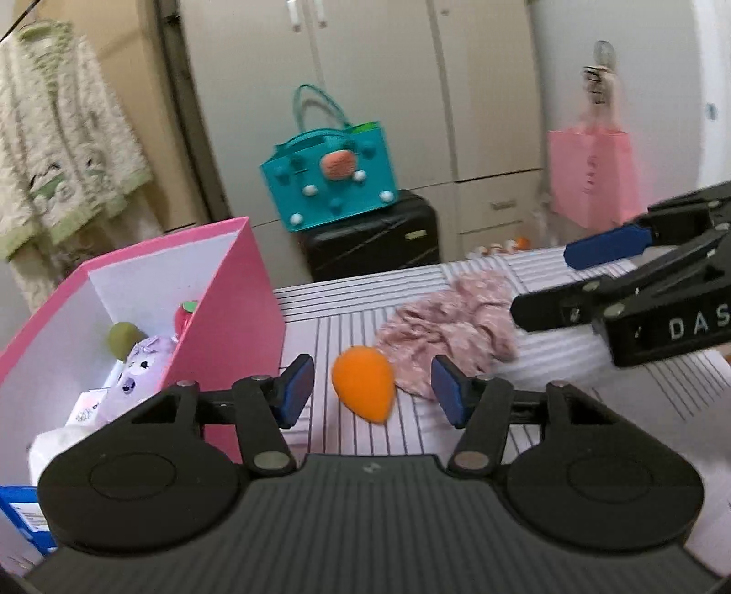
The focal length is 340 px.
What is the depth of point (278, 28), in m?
0.71
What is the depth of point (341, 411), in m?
0.22
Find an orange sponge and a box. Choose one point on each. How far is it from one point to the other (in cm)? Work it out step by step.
Orange sponge: at (364, 384), depth ~ 20.3 cm
Box: at (87, 299), depth ~ 25.8 cm
Gap in the image plane ~ 28.5 cm
Depth gap = 25.8 - 20.3 = 5.5 cm
Total distance = sqrt(gap in the image plane**2 + depth gap**2) = sqrt(28.5**2 + 5.5**2) = 29.0 cm
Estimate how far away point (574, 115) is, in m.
0.79
